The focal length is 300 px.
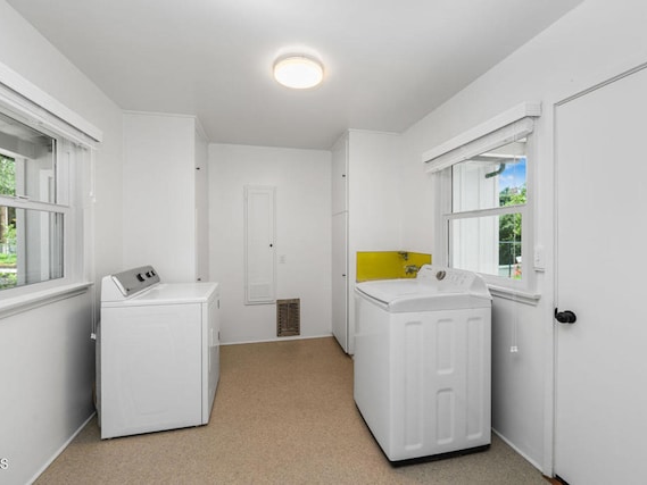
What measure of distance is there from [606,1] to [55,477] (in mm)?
3626

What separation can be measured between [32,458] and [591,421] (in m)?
2.86

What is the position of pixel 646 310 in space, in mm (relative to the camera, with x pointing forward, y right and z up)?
(1210, 1322, -279)

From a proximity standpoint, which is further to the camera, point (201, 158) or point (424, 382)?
point (201, 158)

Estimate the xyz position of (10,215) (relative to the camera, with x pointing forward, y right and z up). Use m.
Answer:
(1.58, -1.68, 0.15)

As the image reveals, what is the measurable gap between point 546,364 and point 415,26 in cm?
198

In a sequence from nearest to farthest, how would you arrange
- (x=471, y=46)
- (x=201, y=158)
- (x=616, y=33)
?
1. (x=616, y=33)
2. (x=471, y=46)
3. (x=201, y=158)

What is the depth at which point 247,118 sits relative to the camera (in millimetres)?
2860

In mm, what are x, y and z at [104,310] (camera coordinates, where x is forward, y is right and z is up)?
(1883, -1401, -436)

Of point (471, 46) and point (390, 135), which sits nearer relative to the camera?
point (471, 46)

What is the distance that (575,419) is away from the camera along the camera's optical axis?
1481 millimetres

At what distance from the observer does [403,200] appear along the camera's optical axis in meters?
3.23

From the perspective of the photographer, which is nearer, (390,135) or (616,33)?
(616,33)

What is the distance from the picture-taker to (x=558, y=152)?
1566 mm

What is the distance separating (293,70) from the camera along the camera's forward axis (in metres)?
1.89

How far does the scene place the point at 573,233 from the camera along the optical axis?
4.90ft

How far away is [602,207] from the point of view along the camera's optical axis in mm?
1364

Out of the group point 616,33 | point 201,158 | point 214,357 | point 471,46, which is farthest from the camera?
point 201,158

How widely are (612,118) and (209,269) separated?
3634 mm

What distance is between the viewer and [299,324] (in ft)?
12.5

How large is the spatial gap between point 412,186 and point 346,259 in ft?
3.36

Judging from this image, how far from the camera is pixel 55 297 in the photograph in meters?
1.78

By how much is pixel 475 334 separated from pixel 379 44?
1823mm
